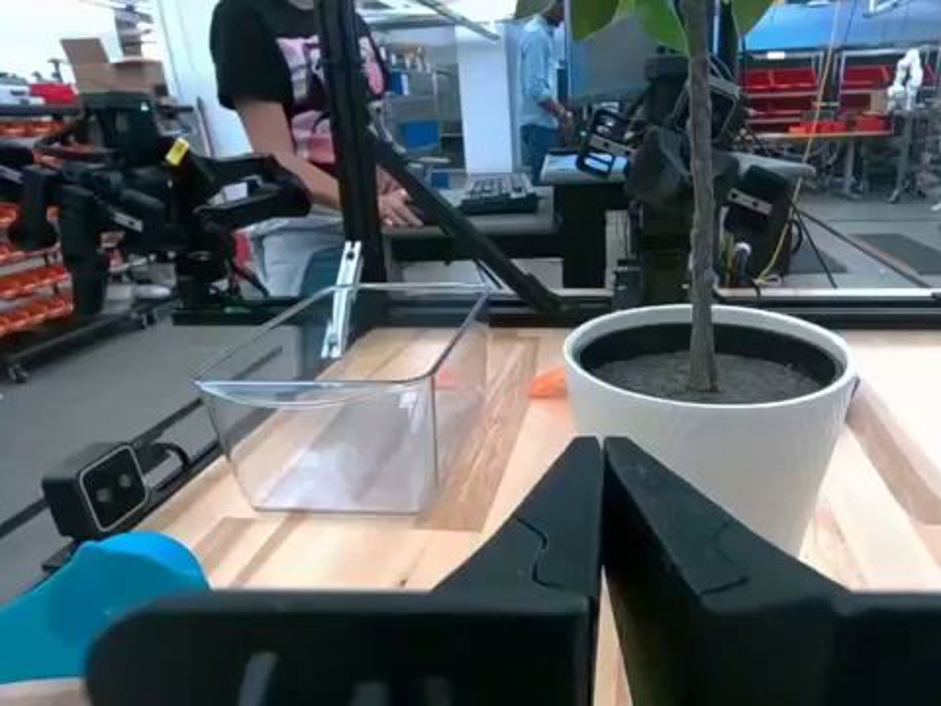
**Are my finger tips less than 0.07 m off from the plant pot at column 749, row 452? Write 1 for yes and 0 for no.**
0

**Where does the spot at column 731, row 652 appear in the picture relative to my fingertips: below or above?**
below

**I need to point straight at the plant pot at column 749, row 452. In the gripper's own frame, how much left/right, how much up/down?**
right by 0.070 m, down by 0.066 m

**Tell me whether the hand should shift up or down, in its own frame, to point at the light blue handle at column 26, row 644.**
down

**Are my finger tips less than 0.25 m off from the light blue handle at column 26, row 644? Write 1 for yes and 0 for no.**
0

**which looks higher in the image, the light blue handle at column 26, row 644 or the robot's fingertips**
the robot's fingertips

